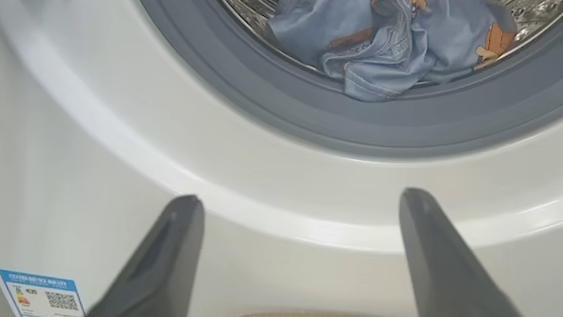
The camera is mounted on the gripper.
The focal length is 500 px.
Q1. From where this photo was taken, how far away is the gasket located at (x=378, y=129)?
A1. I'd say 31.3 cm.

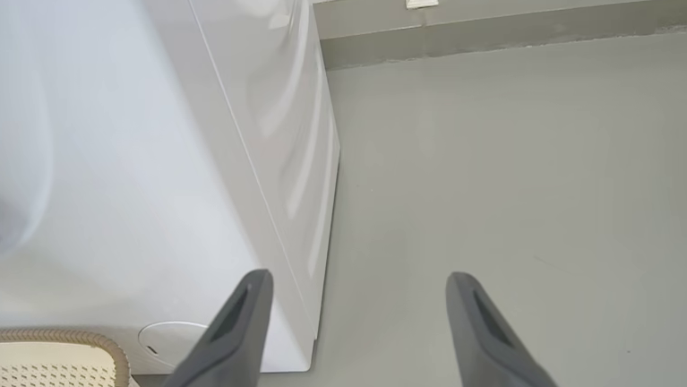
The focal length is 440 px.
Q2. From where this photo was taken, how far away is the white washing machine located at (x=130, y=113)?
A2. I'd say 24.1 cm.

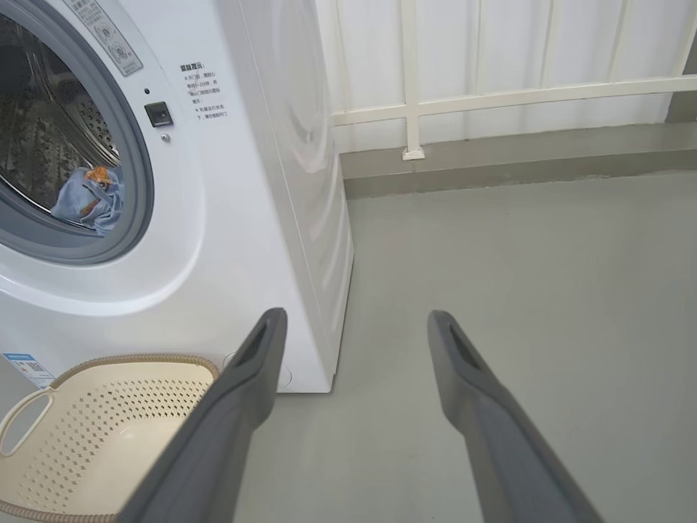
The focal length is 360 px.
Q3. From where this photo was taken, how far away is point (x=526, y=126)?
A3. I'd say 108.7 cm.

